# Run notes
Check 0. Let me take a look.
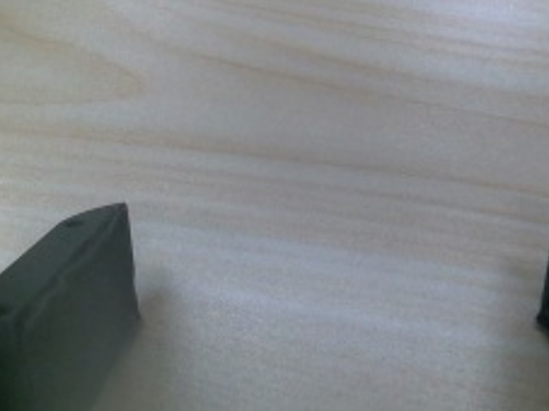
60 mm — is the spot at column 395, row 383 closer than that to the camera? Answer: no
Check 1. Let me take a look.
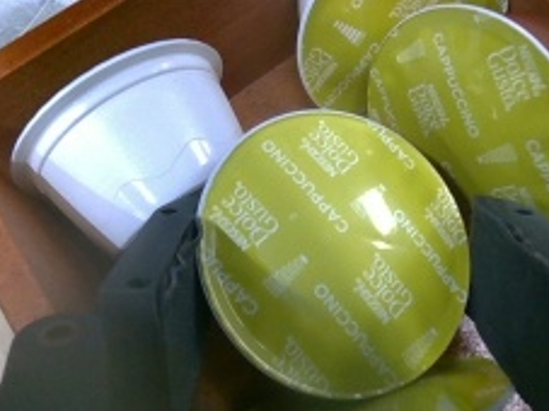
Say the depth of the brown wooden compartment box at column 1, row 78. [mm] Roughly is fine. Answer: 105
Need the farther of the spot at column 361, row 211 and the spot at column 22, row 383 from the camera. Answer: spot at column 361, row 211
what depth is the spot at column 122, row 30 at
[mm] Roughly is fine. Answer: 114
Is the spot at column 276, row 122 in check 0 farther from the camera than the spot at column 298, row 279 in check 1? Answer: yes
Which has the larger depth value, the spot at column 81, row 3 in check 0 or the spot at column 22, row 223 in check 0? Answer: spot at column 81, row 3 in check 0
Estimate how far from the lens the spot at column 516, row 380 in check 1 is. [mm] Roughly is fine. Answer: 73
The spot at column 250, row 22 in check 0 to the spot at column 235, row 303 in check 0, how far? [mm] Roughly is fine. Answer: 78
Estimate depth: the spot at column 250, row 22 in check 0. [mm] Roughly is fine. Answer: 143
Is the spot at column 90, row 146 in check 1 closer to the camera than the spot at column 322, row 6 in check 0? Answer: yes
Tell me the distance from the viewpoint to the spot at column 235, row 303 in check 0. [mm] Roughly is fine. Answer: 108
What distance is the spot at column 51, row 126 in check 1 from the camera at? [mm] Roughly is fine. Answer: 102
